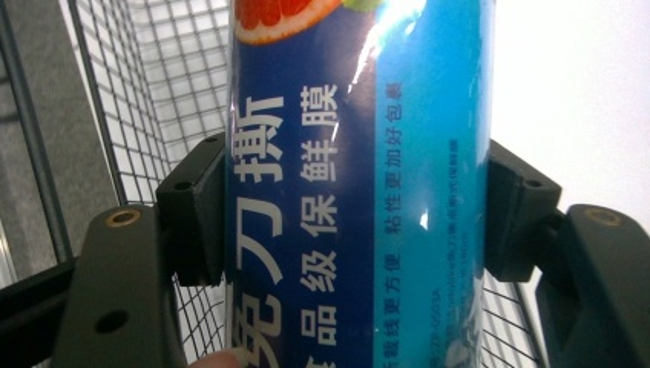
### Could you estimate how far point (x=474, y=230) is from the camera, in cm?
7.6 cm

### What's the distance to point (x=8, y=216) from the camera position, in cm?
65.1 cm

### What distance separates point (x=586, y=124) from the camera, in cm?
24.0 cm

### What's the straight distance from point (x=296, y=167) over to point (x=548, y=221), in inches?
2.5 in

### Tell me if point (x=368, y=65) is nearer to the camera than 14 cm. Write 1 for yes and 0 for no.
1

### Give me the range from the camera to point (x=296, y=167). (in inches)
2.7 in

